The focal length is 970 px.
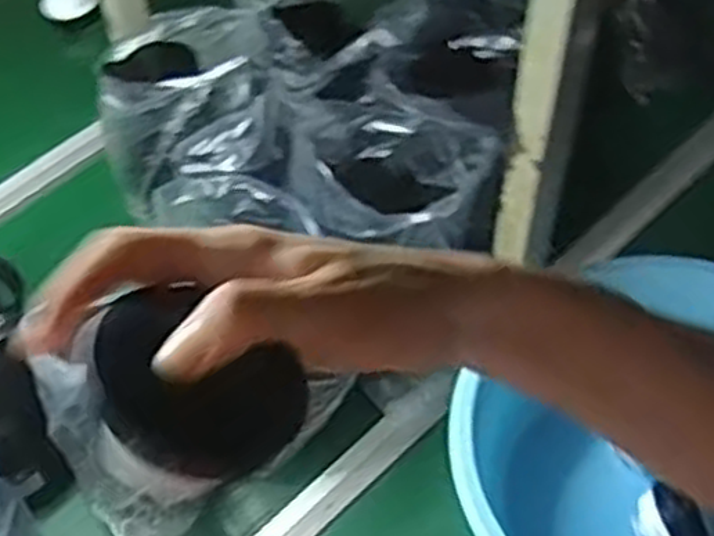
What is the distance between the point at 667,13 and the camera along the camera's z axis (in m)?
1.11

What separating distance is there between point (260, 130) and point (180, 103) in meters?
0.12

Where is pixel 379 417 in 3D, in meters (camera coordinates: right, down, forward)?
(0.021, 0.139, 0.893)

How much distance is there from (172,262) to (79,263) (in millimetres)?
33

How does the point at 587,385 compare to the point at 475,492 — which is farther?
the point at 475,492

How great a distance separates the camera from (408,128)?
851 mm

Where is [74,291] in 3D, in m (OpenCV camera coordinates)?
(-0.100, 0.008, 0.336)

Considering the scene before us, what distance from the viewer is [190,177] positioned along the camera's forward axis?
841 millimetres

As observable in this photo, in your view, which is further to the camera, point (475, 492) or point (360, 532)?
point (360, 532)

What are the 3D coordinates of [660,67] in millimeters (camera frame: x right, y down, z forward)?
(339, -223, 1131)

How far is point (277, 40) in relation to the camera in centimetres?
93.7

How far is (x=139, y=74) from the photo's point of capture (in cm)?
98.9

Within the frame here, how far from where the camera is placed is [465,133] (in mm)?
846

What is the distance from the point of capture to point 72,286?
0.34 metres

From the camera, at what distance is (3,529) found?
0.69 m

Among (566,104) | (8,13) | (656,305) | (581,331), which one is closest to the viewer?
(581,331)

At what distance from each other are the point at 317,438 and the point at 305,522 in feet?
0.28

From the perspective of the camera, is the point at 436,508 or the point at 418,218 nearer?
the point at 418,218

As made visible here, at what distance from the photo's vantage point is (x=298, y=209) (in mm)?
815

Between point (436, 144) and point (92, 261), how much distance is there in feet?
1.86

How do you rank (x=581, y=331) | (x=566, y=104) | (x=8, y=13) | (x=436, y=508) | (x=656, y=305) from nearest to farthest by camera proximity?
(x=581, y=331), (x=566, y=104), (x=656, y=305), (x=436, y=508), (x=8, y=13)

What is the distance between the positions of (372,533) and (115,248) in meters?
0.67

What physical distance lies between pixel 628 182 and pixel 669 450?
802mm
